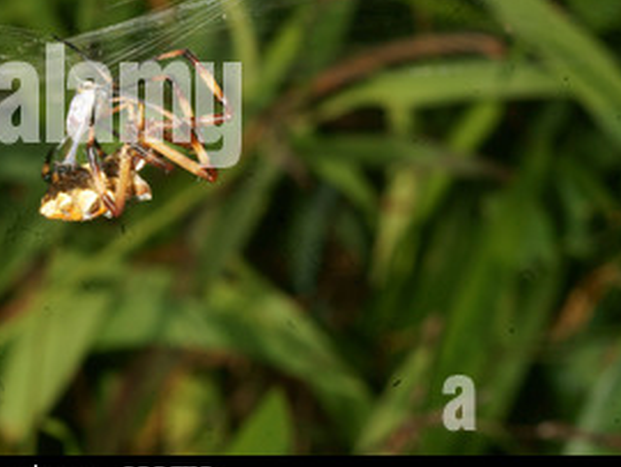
Q1. Work out how far the spider at (127, 157) is from the camera's viewpoint.
A1. From the viewpoint of this photo, the spider at (127, 157) is 23.7 cm away.

Q2. Find out if the spot at pixel (550, 42) is farther than 16 cm from the camera
A2. Yes

Q3. Give me the range from the camera to the spot at pixel (325, 270).
A3. The distance from the camera to the spot at pixel (325, 270) is 34.7 cm.

Q4. The spot at pixel (171, 330) is how far from the camera?
A4. The camera sees the spot at pixel (171, 330) at a depth of 31.6 cm.

Q5. Estimate how far from the lens the spot at pixel (33, 247) is.
A5. The camera depth at the spot at pixel (33, 247) is 32.0 cm.

